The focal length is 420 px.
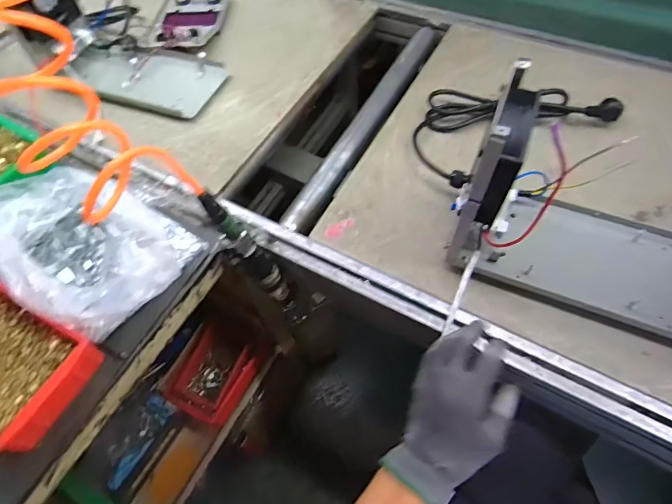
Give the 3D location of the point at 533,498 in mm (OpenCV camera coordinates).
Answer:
(232, 289, 523)

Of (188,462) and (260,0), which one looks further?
(260,0)

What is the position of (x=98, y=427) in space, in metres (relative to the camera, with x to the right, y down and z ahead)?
(-0.286, 0.209, 0.518)

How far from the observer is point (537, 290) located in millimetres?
551

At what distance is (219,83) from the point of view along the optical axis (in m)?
0.796

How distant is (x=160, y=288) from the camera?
1.806 ft

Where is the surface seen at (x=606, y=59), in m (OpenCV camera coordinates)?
(0.610, -0.437, 0.943)

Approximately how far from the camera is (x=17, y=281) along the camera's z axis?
49.4 centimetres

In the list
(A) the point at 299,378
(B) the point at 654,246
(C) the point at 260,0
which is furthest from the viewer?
(A) the point at 299,378

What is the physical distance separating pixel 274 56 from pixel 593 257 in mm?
678

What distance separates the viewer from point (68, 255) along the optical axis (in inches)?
24.05

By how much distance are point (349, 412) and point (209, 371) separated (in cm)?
51.3

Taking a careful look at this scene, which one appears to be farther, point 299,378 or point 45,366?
point 299,378

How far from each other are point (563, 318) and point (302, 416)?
898 mm

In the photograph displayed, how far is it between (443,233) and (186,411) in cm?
60.4

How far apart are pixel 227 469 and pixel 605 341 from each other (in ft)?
3.421

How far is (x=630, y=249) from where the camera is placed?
1.984 ft

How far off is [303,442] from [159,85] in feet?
3.297

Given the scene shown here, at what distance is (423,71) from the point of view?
32.07 inches

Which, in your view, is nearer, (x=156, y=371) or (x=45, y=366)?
(x=45, y=366)

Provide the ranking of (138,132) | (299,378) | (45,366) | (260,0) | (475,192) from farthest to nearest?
(299,378), (260,0), (138,132), (45,366), (475,192)

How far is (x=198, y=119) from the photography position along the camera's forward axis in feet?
2.532

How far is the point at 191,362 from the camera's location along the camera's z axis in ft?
2.920
